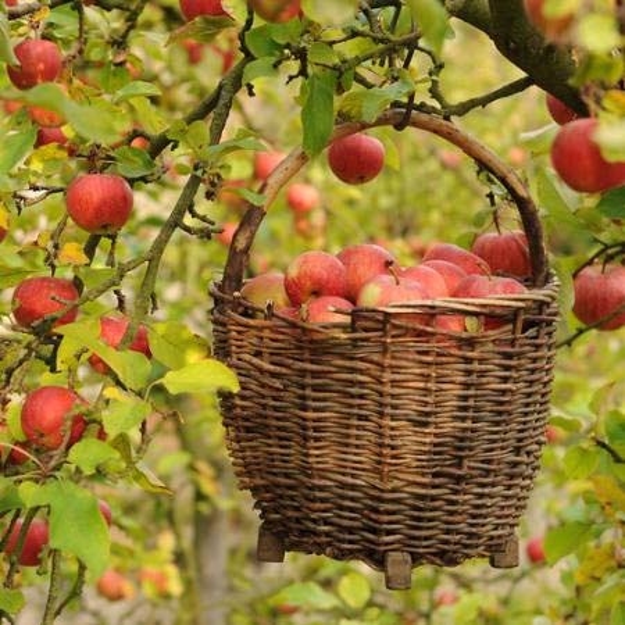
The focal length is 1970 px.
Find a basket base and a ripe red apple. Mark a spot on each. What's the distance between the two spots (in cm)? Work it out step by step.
Basket base: pixel (390, 560), depth ~ 196.6 cm
Ripe red apple: pixel (488, 290), depth ~ 195.6 cm
Gap across the image ~ 28.5 cm
Depth gap = 196.6 - 195.6 = 1.0 cm
Straight-line distance = sqrt(gap across the image**2 + depth gap**2) = sqrt(28.5**2 + 1.0**2) = 28.5 cm
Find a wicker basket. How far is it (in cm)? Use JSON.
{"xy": [388, 411], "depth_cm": 190.3}
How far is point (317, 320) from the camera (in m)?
1.926
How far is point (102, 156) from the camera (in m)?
2.126
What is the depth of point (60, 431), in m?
1.939
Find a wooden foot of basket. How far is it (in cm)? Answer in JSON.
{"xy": [270, 546], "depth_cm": 205.7}
